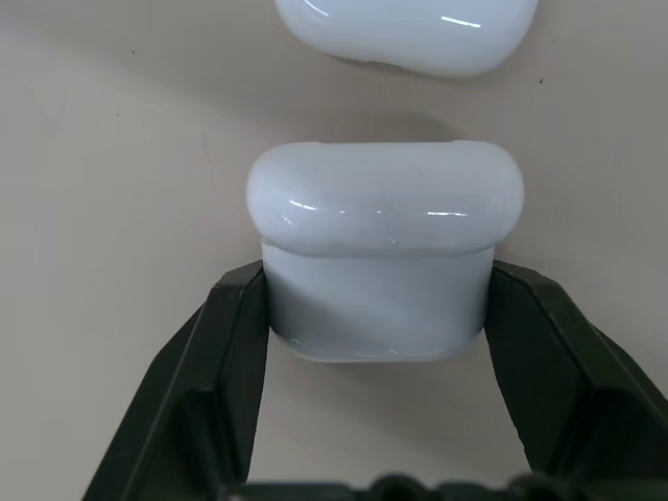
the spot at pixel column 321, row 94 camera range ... 9.3 centimetres
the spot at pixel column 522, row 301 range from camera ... 7.7 centimetres
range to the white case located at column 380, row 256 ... 7.5 centimetres
